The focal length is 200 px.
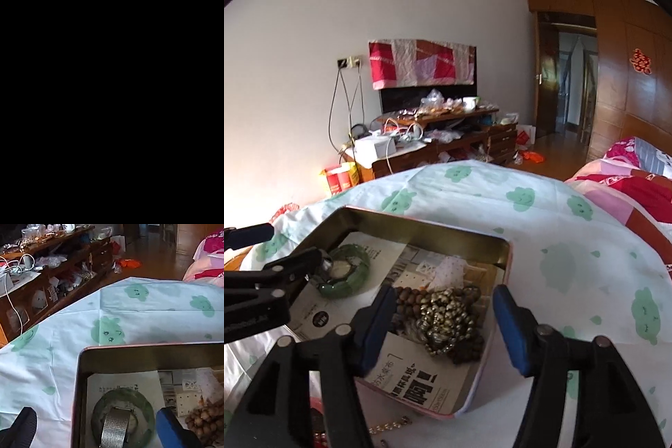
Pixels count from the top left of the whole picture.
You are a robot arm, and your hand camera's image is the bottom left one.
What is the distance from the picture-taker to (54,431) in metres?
0.165

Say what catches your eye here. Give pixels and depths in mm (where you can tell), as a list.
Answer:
- green jade bangle (146, 413)
- brown wooden bead string (204, 420)
- silver mesh watch band (115, 432)
- metal tin (159, 351): 200 mm
- cluttered wooden TV cabinet (41, 279)

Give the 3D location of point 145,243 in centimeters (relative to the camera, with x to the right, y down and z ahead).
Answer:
(62.0, -167.7, 331.4)

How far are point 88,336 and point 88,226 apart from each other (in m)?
1.528

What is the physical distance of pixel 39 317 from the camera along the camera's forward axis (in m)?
1.192

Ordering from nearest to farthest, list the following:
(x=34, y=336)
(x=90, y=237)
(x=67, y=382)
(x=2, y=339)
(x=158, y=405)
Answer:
(x=158, y=405) < (x=67, y=382) < (x=34, y=336) < (x=2, y=339) < (x=90, y=237)

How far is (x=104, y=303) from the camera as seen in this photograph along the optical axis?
32.5 centimetres

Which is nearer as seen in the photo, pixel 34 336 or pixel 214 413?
pixel 214 413

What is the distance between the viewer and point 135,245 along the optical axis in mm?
3126

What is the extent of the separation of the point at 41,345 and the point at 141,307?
6.57 inches

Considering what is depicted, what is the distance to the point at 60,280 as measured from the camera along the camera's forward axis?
140.4cm

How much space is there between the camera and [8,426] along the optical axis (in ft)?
0.520

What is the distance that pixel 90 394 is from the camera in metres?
0.196

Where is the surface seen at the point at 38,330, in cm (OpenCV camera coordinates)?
(-10.6, -0.9, 27.7)

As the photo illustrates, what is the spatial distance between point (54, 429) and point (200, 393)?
0.514 feet

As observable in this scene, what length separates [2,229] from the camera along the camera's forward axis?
1.039m

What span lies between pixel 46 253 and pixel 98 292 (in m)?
1.179

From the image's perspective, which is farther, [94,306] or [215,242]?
[215,242]
